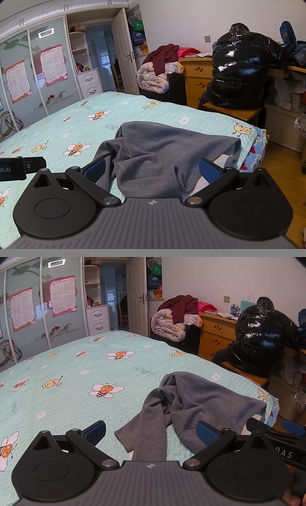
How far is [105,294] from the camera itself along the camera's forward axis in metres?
3.419

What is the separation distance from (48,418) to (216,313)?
4.910 feet

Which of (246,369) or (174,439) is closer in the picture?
(174,439)

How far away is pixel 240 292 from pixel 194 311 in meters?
0.686

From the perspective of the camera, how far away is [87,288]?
1882 mm

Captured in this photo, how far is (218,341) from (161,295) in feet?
5.225

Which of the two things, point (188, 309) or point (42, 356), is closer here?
point (42, 356)

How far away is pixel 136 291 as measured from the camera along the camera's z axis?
2.294m

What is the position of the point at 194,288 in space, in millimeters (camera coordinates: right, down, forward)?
(614, -1393, 1619)

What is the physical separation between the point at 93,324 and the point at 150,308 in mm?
1095

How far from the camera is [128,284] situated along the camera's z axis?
2.477m

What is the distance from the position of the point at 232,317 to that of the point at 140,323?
6.209 ft

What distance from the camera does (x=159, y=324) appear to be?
5.053 ft

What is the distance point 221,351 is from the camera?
104.8 cm

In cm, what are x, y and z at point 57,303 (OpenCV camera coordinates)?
(-137.8, -122.6, 148.8)

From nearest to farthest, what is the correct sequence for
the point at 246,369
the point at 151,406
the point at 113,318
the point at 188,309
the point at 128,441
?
the point at 128,441
the point at 151,406
the point at 246,369
the point at 188,309
the point at 113,318

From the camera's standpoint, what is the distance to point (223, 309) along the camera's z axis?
1.444 metres

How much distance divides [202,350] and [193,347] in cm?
10.3

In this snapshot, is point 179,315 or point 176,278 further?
point 176,278

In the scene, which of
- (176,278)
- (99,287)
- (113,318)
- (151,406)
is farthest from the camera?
(113,318)

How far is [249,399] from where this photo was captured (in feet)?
1.375

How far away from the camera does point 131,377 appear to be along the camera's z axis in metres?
0.627

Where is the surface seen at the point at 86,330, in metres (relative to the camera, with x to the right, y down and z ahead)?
(-1.035, -0.903, 1.981)
